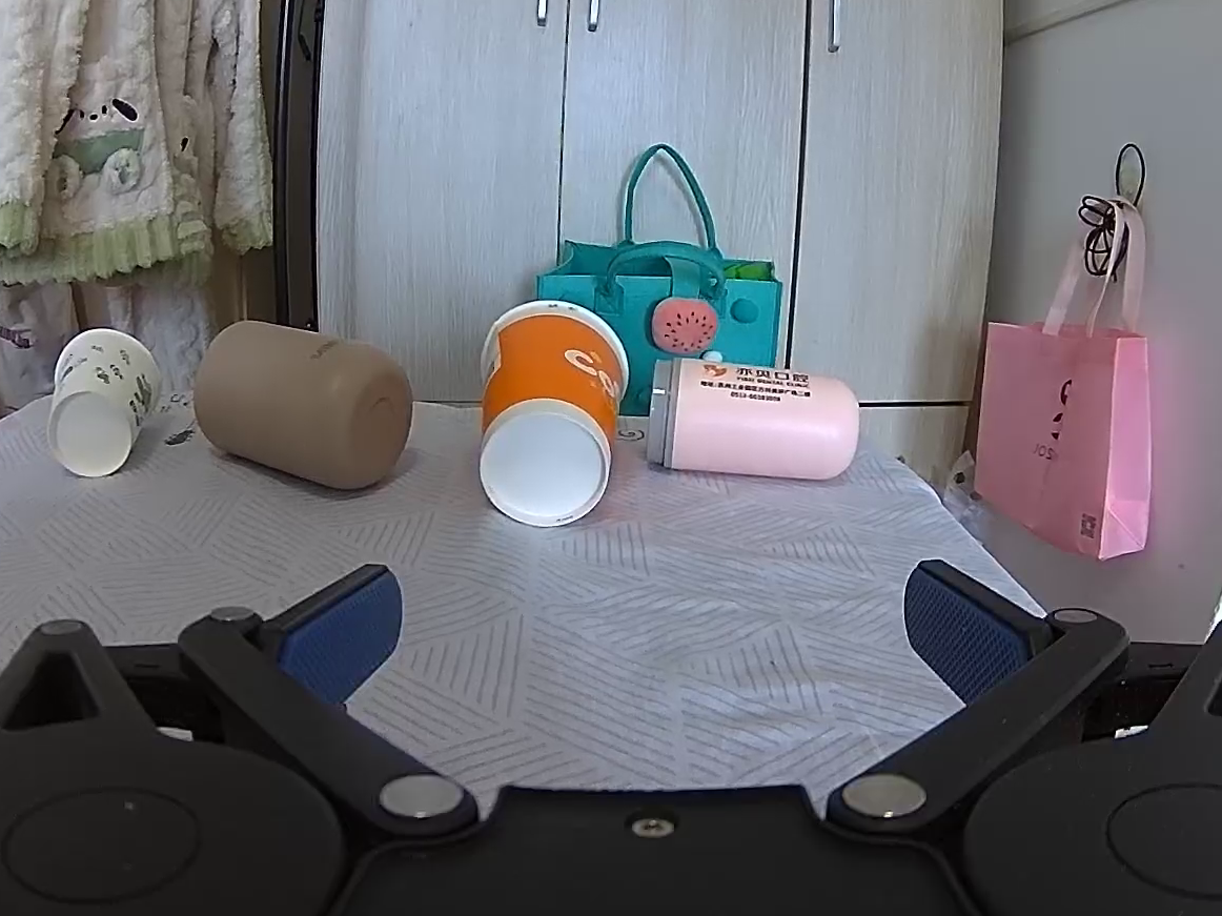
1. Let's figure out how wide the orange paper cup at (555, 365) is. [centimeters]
Around 6.3 cm.
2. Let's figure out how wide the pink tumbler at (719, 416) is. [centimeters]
Around 5.7 cm.
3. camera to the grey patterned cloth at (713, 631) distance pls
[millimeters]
Around 276 mm.
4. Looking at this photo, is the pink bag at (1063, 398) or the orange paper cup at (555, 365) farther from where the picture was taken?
The pink bag.
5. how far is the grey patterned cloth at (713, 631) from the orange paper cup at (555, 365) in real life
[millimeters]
Around 159 mm.
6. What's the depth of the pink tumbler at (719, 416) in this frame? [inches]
Around 15.9 in.
